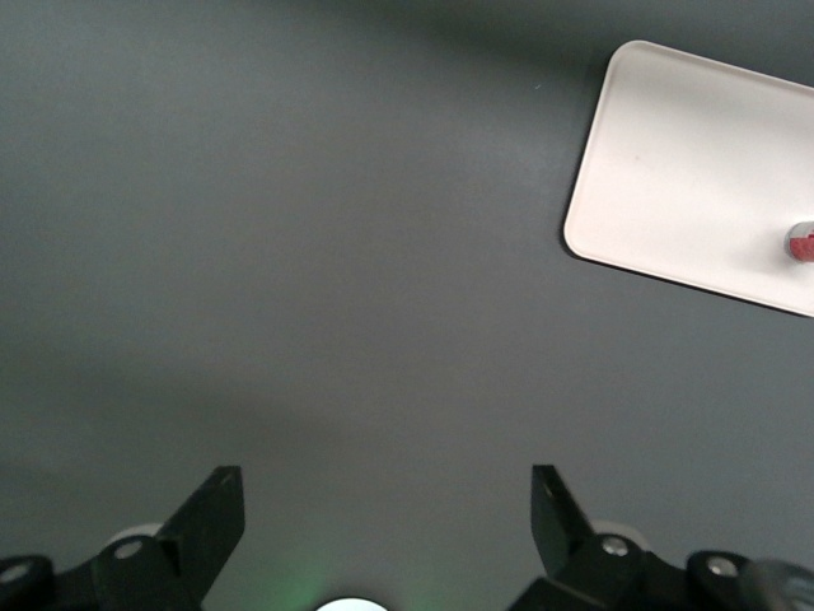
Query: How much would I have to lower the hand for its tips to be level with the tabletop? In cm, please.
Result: Approximately 46.0 centimetres.
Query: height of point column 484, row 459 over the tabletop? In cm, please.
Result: Approximately 0.0 centimetres.
